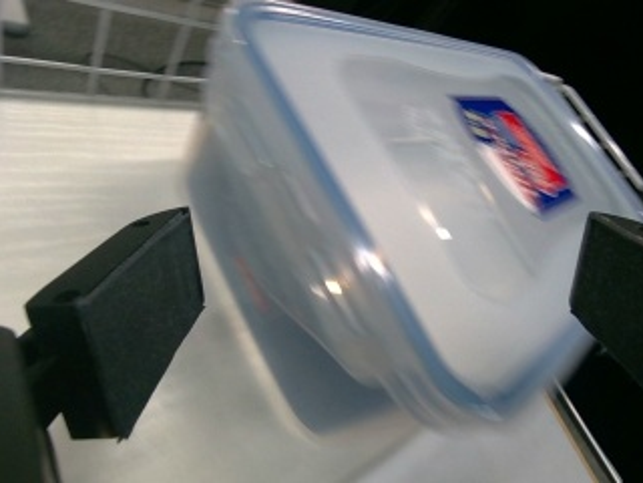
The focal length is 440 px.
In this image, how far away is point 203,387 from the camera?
0.32 meters

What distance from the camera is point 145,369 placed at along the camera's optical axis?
0.08 m

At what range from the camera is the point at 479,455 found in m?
0.41

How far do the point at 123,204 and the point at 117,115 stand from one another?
93 millimetres

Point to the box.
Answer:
(382, 212)

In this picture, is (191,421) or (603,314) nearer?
(603,314)

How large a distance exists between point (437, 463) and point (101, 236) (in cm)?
34.0

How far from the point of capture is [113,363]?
0.233ft

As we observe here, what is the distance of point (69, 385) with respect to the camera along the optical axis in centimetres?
6.9

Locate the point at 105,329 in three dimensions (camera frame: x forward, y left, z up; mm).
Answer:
(69, 33, -13)

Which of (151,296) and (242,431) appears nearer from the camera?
(151,296)

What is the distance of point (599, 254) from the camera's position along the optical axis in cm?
8.7

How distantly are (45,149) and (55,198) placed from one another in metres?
0.04

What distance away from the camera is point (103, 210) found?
0.34 m

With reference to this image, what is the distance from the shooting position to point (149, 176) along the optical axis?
383 mm

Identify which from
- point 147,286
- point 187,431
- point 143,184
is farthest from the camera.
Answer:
point 143,184

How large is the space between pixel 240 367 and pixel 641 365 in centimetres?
29.7

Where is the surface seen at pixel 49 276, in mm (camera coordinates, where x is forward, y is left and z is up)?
(303, 179, -23)
